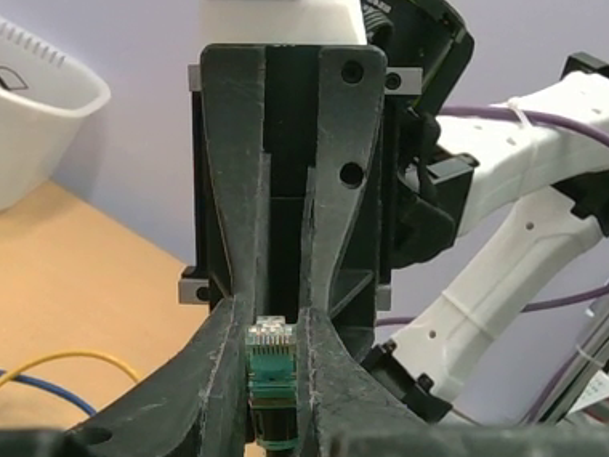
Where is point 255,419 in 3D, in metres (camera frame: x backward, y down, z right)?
(-0.140, 0.043, -0.011)

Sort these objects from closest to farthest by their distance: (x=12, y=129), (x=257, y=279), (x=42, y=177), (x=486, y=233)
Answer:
(x=257, y=279), (x=12, y=129), (x=42, y=177), (x=486, y=233)

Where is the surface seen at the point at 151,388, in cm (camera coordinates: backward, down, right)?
(-9.6, 2.5, -2.4)

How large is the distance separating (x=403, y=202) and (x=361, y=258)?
4.51 inches

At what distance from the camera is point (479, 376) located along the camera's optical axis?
85.3 centimetres

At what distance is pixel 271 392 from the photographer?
136 mm

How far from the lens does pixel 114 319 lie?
24.79 inches

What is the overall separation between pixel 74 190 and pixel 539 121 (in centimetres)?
66.3

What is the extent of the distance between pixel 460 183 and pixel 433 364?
0.730ft

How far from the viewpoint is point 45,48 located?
0.809 m

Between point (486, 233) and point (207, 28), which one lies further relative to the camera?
point (486, 233)

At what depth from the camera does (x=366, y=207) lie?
0.199 meters

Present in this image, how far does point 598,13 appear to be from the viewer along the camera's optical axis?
2.419 feet

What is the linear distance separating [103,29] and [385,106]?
2.272 feet

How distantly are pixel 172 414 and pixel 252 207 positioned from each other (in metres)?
0.107

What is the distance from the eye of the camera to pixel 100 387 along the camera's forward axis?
9.2 centimetres

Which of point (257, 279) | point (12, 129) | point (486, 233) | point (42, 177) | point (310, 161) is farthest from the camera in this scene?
point (486, 233)

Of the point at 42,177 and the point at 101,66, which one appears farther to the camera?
the point at 101,66

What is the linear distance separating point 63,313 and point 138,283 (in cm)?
13.6

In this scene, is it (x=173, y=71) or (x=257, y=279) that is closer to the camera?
(x=257, y=279)

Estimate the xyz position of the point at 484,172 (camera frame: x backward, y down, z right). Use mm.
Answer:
(-365, -32, 104)

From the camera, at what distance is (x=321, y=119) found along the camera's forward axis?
0.196 metres

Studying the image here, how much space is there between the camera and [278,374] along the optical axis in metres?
0.136
